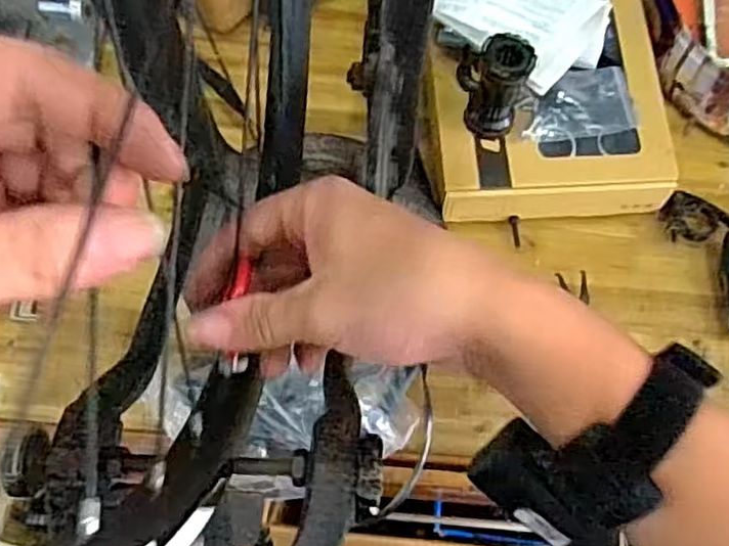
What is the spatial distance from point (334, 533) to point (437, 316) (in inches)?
3.69

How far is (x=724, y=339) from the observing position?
0.65m

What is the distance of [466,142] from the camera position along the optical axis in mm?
679

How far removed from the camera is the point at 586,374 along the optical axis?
240 millimetres

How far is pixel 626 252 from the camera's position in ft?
2.32

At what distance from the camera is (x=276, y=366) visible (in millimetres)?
320

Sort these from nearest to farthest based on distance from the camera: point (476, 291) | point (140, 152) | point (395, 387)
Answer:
point (140, 152), point (476, 291), point (395, 387)

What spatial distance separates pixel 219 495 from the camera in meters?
0.27

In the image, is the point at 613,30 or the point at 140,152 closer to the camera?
the point at 140,152

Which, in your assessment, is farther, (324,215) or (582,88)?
(582,88)

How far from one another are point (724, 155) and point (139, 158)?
711 millimetres

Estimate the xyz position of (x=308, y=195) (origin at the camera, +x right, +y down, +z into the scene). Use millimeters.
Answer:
(-22, -30, 296)

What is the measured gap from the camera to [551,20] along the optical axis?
0.66 meters

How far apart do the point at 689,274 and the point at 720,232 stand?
2.02 inches

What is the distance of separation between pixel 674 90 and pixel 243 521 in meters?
0.68

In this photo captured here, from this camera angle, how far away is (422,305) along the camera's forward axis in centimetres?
25.8

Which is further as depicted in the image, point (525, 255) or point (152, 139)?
point (525, 255)

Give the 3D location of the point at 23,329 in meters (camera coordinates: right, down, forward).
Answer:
(-0.319, 0.057, 0.694)

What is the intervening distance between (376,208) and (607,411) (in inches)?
4.54

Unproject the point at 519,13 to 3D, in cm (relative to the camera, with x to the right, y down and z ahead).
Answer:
(14.3, -23.2, 66.9)

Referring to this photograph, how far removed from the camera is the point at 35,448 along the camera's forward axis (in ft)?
0.94

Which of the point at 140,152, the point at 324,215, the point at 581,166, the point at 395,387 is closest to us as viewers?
the point at 140,152

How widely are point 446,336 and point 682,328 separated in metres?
0.49
